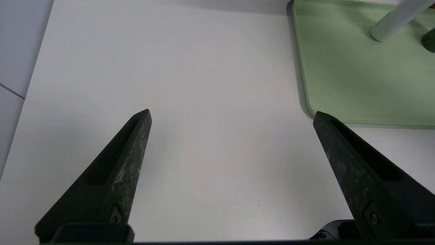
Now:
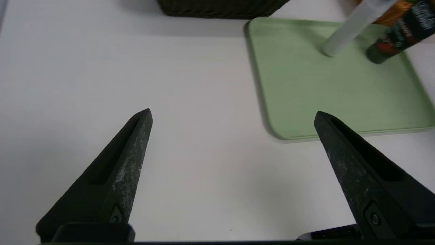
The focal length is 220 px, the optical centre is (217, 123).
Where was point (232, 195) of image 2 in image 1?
[262, 169]
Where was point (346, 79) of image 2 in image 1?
[394, 66]
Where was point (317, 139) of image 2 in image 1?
[355, 125]
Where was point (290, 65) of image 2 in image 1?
[332, 47]
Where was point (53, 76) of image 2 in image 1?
[101, 38]
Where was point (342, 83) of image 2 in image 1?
[389, 71]
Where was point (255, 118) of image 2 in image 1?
[291, 97]
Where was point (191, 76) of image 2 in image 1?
[230, 49]
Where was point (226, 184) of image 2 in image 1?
[256, 158]
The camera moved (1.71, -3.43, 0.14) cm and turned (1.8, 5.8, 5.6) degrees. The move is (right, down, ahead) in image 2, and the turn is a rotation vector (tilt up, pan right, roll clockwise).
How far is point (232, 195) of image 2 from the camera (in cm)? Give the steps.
Same point in image 1: (262, 169)
Lens distortion: small
Without the rotation = (262, 169) rotated by (-1.8, -5.8, -5.6) degrees = (244, 172)
Disparity in y = 172 − 195 = -23 px
Pixels from centre = 172 − 123 = 49 px
Depth = (focal length × move down − pixels from centre × move ahead) ÷ disparity = (220 × (-3.43) − 49 × 0.14) ÷ (-23) = (-754.6 − 6.86) ÷ (-23) = -761.46 ÷ (-23) = 33.1 cm
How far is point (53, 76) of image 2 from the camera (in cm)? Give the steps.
Same point in image 1: (101, 38)
Lens distortion: small
Without the rotation = (101, 38) rotated by (-1.8, -5.8, -5.6) degrees = (64, 54)
Disparity in y = 54 − 76 = -22 px
Pixels from centre = 54 − 123 = -69 px
Depth = (focal length × move down − pixels from centre × move ahead) ÷ disparity = (220 × (-3.43) − (-69) × 0.14) ÷ (-22) = (-754.6 − (-9.66)) ÷ (-22) = -744.94 ÷ (-22) = 33.9 cm
